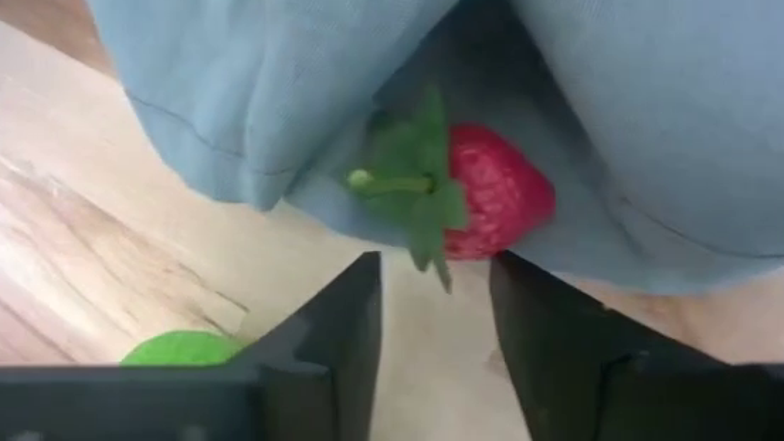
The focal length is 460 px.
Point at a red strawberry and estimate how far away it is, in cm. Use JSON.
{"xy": [489, 193], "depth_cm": 9.5}
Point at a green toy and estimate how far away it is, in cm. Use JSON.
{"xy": [187, 346], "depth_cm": 12.1}
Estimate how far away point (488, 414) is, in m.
0.12
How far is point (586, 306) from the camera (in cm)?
7.4
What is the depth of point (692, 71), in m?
0.07
